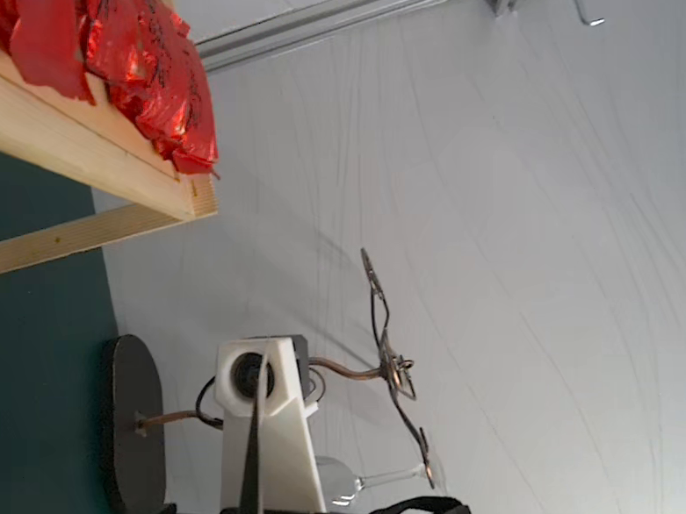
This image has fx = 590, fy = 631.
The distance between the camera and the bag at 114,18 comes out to 240 millimeters.
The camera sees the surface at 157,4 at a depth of 303 millimeters.
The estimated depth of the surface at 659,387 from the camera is 751 millimeters.
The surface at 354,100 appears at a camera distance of 804 millimeters.
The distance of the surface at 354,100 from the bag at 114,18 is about 581 millimeters.
